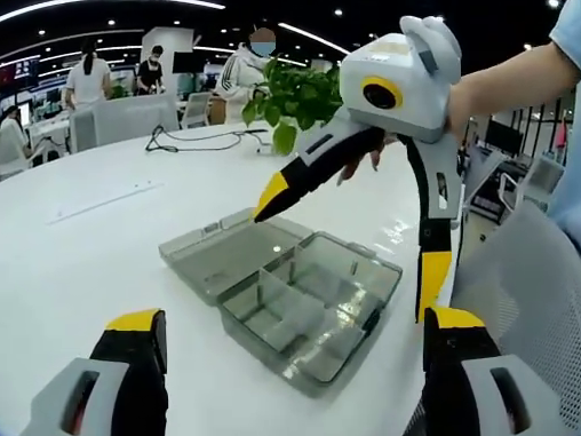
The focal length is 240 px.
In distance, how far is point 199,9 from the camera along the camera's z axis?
314.6cm

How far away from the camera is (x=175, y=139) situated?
85.1cm

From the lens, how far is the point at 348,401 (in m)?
0.154

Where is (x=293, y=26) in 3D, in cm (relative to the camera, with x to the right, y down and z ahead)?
(5.0, -412.0, 402.0)

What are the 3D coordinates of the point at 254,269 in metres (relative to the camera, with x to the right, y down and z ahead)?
(-0.038, 0.054, 0.248)

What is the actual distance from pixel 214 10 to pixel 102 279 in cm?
539.4

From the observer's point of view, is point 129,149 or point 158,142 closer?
point 129,149

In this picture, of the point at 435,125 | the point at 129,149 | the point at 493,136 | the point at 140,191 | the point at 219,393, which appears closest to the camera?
the point at 435,125

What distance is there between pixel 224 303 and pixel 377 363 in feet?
0.502

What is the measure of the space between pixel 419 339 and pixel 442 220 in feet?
0.495

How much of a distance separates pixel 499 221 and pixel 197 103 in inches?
157.18

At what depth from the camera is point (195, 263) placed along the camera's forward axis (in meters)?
0.246

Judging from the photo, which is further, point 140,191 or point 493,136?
point 493,136

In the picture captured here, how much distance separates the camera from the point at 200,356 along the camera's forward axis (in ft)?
0.586

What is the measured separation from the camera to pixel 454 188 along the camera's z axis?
0.453ft

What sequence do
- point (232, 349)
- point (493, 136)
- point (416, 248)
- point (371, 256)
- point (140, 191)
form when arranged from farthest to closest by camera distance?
point (493, 136)
point (140, 191)
point (416, 248)
point (371, 256)
point (232, 349)

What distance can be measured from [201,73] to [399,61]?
4040 millimetres

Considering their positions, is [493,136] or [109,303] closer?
[109,303]

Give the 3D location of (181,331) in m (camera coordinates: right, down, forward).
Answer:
(-0.105, 0.110, 0.198)

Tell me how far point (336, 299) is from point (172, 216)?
0.954ft

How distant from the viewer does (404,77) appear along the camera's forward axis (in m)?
0.106

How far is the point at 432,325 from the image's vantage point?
88mm

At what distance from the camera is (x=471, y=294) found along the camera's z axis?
254 millimetres
